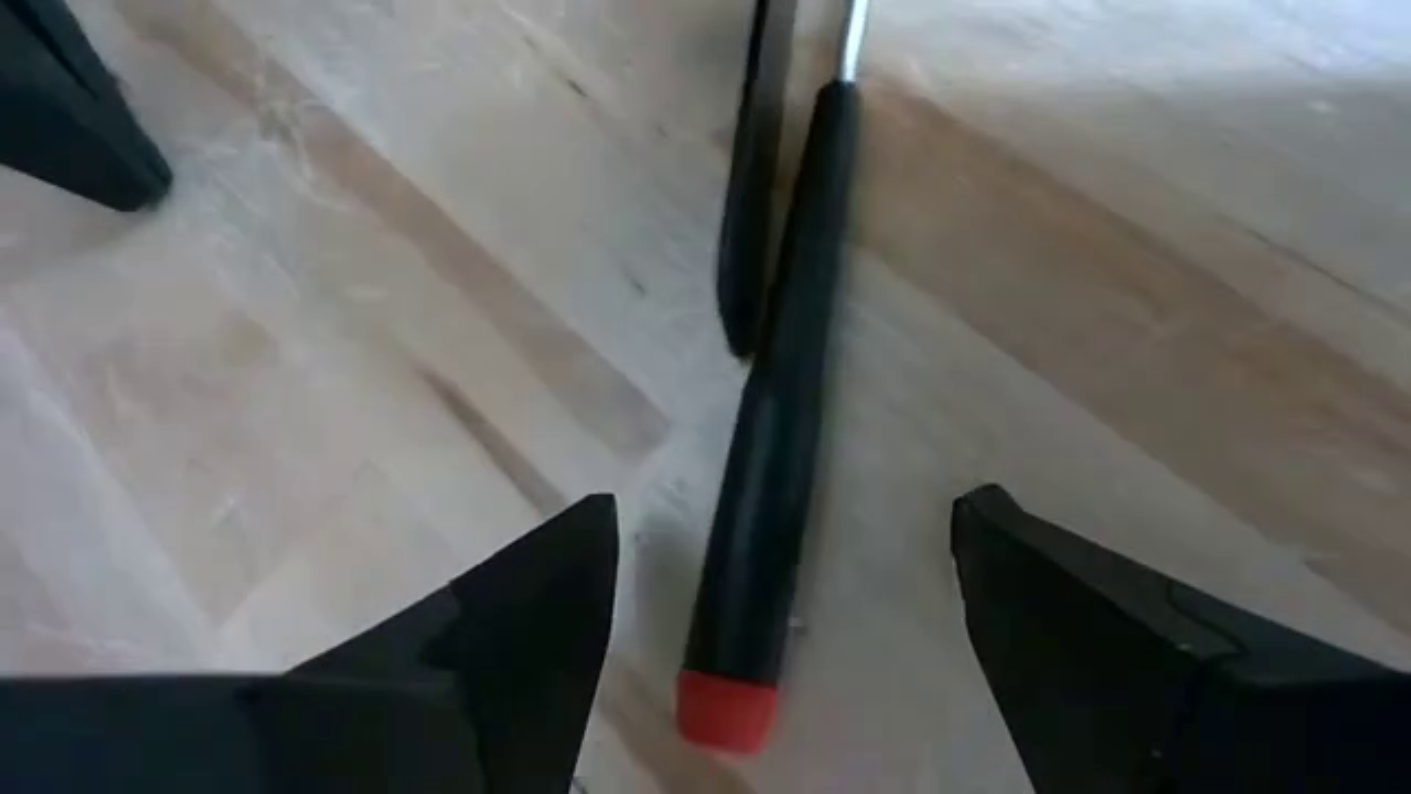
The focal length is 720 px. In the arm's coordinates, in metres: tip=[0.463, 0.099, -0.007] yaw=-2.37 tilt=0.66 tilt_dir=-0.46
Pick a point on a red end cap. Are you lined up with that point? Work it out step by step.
Red end cap: at (724, 711)
Where the gripper would land, going straight down: (787, 522)
Error right in the picture: about -0.009 m
Error up in the picture: about -0.028 m
Picture right, in the arm's axes = (cos(yaw), sin(yaw)) = (cos(-2.37), sin(-2.37)) = (-0.717, -0.697)
Picture up, in the arm's axes = (-sin(yaw), cos(yaw)) = (0.697, -0.717)
Move = error right * picture right + error up * picture up = -0.009 * (-0.717, -0.697) + (-0.028) * (0.697, -0.717) = (-0.013, 0.026) m
Target = tip + move = (0.463, 0.099) + (-0.013, 0.026) = (0.450, 0.125) m
Length of the move = sqrt((-0.013)^2 + 0.026^2) = 0.029 m
Lined up (within 0.02 m)? 0.029 >= 0.02, so no
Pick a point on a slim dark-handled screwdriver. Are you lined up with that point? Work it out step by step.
Slim dark-handled screwdriver: at (770, 442)
Where the gripper would land, going straight down: (787, 522)
Error right in the picture: about -0.002 m
Error up in the picture: about 0.011 m
Picture right, in the arm's axes = (cos(yaw), sin(yaw)) = (cos(-2.37), sin(-2.37)) = (-0.717, -0.697)
Picture up, in the arm's axes = (-sin(yaw), cos(yaw)) = (0.697, -0.717)
Move = error right * picture right + error up * picture up = -0.002 * (-0.717, -0.697) + 0.011 * (0.697, -0.717) = (0.009, -0.006) m
Target = tip + move = (0.463, 0.099) + (0.009, -0.006) = (0.472, 0.093) m
Length of the move = sqrt(0.009^2 + (-0.006)^2) = 0.011 m
Lined up (within 0.02 m)? 0.011 < 0.02, so yes
